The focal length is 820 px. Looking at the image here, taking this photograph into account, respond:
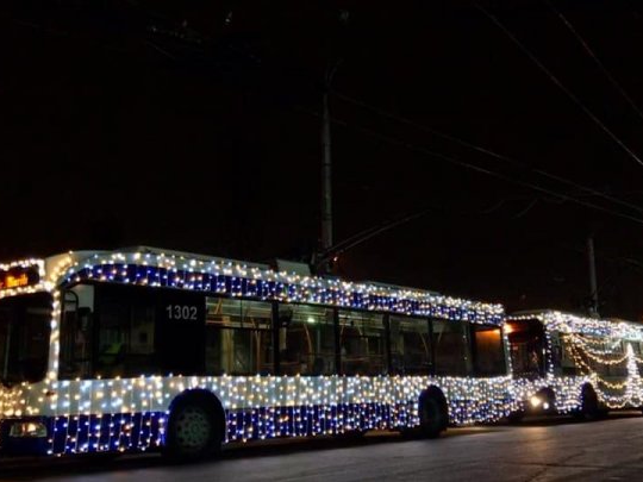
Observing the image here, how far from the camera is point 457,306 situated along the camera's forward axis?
61.9 feet

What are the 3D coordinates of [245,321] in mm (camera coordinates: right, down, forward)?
(-1269, 1361, 13803)

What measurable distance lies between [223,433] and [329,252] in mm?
6656

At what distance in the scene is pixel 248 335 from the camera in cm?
1385

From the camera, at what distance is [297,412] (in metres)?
14.3

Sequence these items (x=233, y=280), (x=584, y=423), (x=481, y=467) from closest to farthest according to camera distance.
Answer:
(x=481, y=467)
(x=233, y=280)
(x=584, y=423)

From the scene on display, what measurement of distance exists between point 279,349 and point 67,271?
167 inches

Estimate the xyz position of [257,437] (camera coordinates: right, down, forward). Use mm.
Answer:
(-1047, 3234, 13515)

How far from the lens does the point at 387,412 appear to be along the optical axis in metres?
16.3

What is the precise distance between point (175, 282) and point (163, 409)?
6.37 ft

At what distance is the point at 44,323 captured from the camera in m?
11.2

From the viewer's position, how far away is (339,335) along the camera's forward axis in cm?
1557

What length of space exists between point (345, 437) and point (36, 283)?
9.00m

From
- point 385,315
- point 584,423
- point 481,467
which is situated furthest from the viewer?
point 584,423

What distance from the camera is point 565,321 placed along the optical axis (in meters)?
25.3

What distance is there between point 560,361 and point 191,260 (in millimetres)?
14865

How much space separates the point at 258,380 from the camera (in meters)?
13.7

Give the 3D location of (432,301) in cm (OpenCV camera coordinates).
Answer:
(248, 135, 1817)

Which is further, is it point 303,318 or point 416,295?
point 416,295

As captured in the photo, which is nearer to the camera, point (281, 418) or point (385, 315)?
point (281, 418)

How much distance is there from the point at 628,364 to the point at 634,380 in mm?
579

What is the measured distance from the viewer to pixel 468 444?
1373 centimetres

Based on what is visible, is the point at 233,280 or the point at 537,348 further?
the point at 537,348
